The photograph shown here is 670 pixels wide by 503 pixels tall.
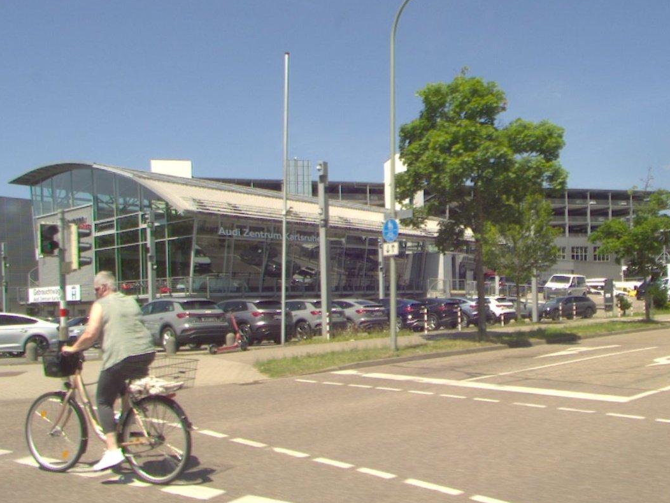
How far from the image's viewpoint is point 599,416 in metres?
7.68

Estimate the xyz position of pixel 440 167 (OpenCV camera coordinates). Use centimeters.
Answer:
(291, -220, 1711)

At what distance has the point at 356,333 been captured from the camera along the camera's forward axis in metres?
21.2

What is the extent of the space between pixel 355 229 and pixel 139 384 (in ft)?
138

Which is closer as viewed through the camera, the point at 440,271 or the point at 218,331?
the point at 218,331

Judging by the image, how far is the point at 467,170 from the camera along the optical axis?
54.0ft

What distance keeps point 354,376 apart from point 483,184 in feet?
22.1

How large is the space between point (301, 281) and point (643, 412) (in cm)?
3764

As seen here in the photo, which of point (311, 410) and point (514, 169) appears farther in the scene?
point (514, 169)

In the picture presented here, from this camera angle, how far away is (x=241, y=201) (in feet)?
143

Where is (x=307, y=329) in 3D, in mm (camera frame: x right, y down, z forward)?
(-992, 2802, 23174)

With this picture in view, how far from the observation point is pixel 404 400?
9.45 metres

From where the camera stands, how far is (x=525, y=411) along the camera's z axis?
819 cm

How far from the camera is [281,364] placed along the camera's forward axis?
46.2 ft

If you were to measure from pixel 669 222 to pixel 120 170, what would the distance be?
32223 millimetres

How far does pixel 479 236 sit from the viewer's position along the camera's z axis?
1891 cm

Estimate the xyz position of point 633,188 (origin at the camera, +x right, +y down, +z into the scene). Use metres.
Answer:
(13.36, -2.73, 27.08)

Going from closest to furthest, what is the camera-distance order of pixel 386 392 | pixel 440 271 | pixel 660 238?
pixel 386 392 < pixel 660 238 < pixel 440 271

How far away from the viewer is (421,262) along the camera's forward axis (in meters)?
54.0

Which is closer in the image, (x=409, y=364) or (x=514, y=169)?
(x=409, y=364)

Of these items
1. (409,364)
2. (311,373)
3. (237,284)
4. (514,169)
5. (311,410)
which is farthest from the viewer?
(237,284)

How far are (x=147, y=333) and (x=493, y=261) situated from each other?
25.3 meters

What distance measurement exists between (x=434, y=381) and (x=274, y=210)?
33380mm
